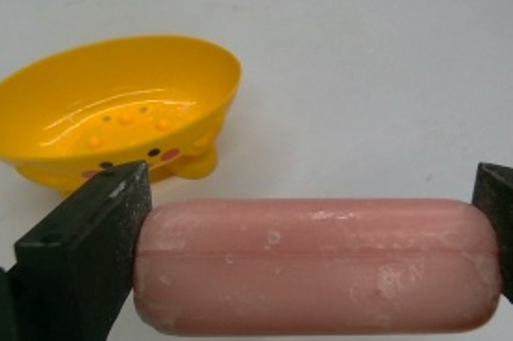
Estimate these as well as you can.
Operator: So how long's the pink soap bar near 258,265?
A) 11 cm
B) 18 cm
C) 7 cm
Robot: C
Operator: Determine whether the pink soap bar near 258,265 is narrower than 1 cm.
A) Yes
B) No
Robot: B
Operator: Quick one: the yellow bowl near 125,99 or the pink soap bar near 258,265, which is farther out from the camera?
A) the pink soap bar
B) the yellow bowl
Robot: B
